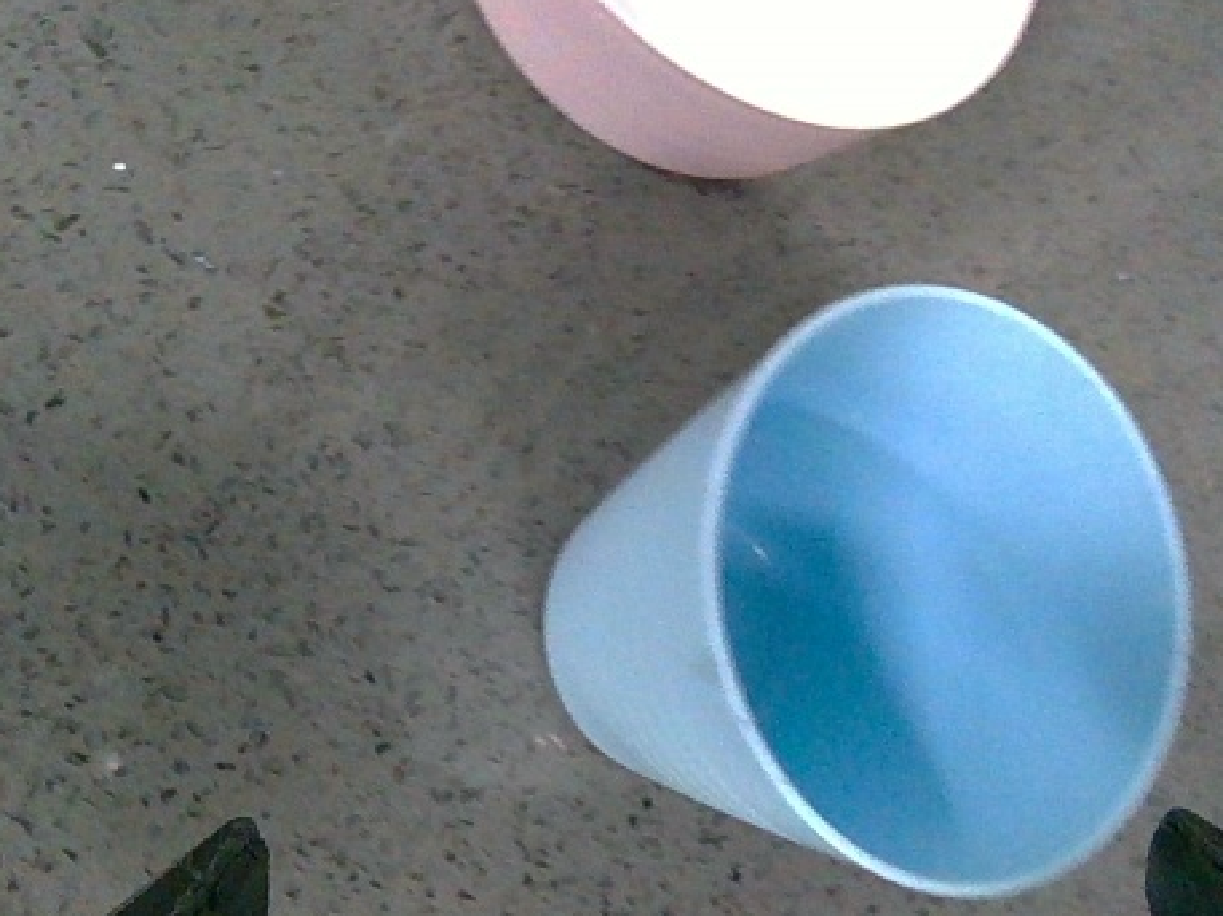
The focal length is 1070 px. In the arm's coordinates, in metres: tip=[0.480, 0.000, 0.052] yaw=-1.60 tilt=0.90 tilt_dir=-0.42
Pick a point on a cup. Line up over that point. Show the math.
Cup: at (630, 36)
Going straight down, the gripper lands at: (424, 870)
Offset right in the image ≈ 0.008 m
Offset up in the image ≈ 0.127 m
Image right, in the arm's axes = (cos(yaw), sin(yaw)) = (cos(-1.60), sin(-1.60)) = (-0.029, -1.000)
Image up, in the arm's axes = (-sin(yaw), cos(yaw)) = (1.000, -0.029)
Move = offset right * image right + offset up * image up = 0.008 * (-0.029, -1.000) + 0.127 * (1.000, -0.029) = (0.127, -0.012) m
Target = tip + move = (0.480, 0.000) + (0.127, -0.012) = (0.607, -0.012) m
Distance to move = sqrt(0.127^2 + (-0.012)^2) = 0.128 m
Already lined up (within 0.02 m)? 0.128 >= 0.02, so no
